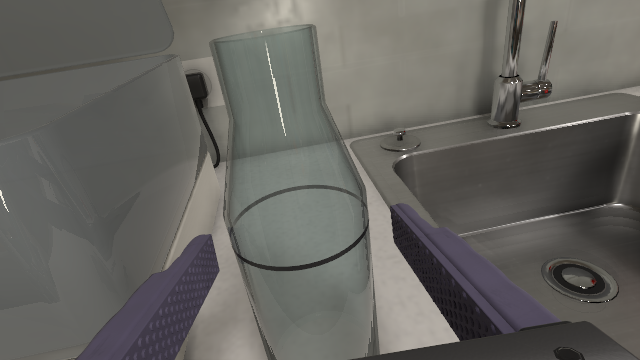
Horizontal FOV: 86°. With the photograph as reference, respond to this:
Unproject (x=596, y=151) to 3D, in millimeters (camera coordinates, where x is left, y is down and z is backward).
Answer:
(-475, -49, -594)

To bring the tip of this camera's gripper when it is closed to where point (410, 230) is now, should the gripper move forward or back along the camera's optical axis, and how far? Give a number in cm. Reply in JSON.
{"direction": "back", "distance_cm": 4.0}

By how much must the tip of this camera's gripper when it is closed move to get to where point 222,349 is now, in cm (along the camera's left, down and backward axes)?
(6.9, 10.1, -7.1)

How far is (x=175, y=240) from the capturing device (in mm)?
298

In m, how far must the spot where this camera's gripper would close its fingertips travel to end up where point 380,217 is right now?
0.218

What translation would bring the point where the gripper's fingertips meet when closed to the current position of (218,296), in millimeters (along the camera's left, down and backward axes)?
(87, 76, -124)

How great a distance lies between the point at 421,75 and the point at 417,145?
5.55 inches

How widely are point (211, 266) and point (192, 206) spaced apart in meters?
0.182

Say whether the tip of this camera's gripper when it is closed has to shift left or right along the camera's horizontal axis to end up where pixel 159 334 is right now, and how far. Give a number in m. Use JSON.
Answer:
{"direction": "left", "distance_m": 0.049}

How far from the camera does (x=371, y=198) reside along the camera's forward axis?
0.448 metres

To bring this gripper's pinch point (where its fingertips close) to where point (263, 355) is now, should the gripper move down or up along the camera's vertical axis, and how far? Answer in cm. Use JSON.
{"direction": "down", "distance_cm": 10.1}

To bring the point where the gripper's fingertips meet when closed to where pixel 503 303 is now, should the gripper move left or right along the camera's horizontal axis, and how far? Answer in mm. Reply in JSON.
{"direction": "right", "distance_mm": 62}

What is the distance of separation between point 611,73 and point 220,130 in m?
0.747

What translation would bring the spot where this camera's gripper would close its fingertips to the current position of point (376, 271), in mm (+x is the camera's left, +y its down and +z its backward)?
(-63, 53, -125)

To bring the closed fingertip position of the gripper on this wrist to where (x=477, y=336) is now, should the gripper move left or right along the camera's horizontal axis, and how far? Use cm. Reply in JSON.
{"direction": "right", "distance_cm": 5.6}

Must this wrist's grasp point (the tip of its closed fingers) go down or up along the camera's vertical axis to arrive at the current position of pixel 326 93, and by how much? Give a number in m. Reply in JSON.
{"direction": "up", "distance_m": 0.185}

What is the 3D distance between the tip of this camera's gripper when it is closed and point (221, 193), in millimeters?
342

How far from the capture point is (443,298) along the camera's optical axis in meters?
0.132

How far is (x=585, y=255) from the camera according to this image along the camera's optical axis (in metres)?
0.539

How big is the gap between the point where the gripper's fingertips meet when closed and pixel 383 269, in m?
0.153
